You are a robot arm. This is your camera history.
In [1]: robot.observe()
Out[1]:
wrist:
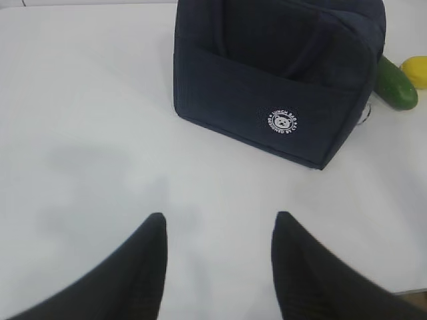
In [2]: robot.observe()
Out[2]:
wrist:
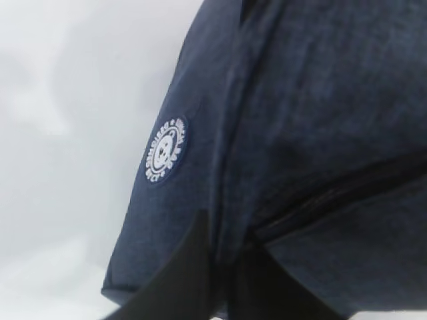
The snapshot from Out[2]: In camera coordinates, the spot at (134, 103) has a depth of 24.1cm.
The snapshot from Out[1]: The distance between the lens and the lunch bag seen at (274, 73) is 34.4cm.
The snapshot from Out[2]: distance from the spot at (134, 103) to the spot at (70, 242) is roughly 10.3cm
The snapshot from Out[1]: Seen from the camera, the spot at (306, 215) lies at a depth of 38.3cm.
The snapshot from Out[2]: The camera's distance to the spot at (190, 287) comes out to 7.2cm.
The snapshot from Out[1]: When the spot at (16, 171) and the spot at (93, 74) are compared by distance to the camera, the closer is the spot at (16, 171).
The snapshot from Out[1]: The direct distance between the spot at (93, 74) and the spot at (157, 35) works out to 13.9cm.
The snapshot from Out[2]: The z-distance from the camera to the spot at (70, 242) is 20.0cm.
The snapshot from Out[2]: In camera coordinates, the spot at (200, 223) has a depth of 10.6cm.
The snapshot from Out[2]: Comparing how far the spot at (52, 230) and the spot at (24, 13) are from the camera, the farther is the spot at (24, 13).
